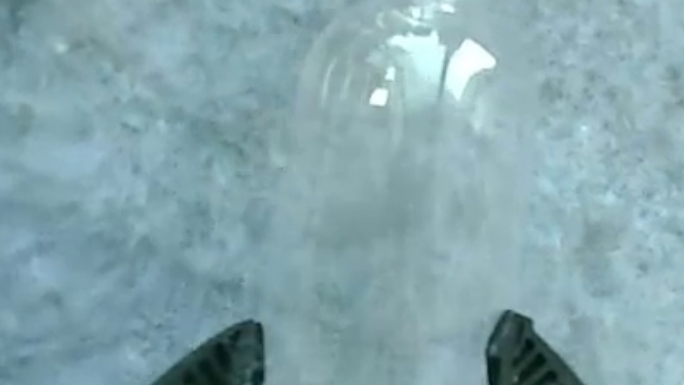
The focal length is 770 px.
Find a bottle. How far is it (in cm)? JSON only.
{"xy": [399, 199], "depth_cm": 15.3}
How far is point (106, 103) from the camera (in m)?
0.141
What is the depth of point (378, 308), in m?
0.149
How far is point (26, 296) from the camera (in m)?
0.132
